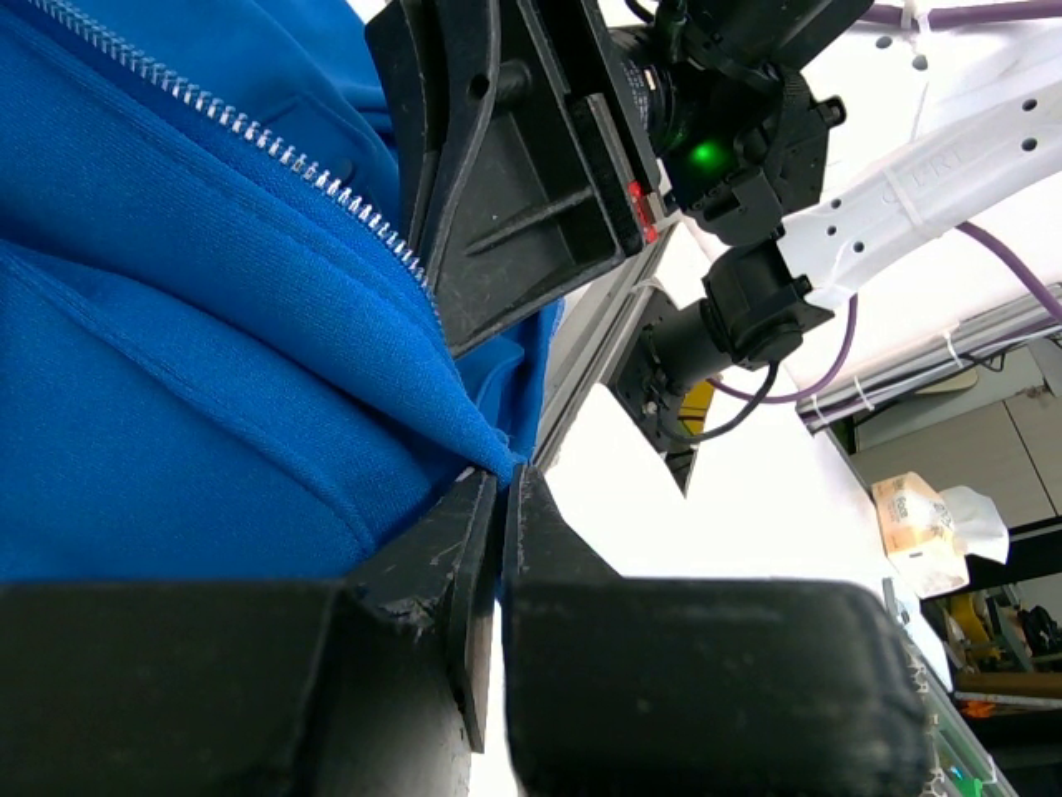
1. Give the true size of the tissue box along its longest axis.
Roughly 169 millimetres.
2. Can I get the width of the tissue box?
Roughly 97 millimetres.
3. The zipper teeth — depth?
Roughly 114 millimetres.
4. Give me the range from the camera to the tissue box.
Roughly 892 millimetres.
